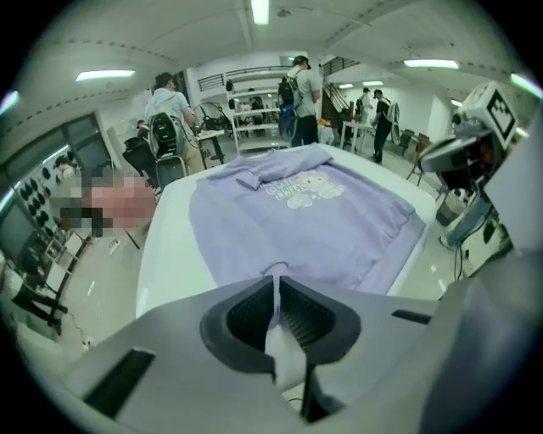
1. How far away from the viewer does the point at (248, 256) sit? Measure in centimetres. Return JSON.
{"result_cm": 18.7}
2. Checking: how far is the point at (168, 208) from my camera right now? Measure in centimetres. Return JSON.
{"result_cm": 30.3}
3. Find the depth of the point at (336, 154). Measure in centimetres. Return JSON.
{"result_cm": 50.6}
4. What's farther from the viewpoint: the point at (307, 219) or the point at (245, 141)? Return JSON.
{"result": "point at (245, 141)"}
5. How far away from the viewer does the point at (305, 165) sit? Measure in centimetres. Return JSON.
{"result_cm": 37.8}
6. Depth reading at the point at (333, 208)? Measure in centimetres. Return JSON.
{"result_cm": 25.2}
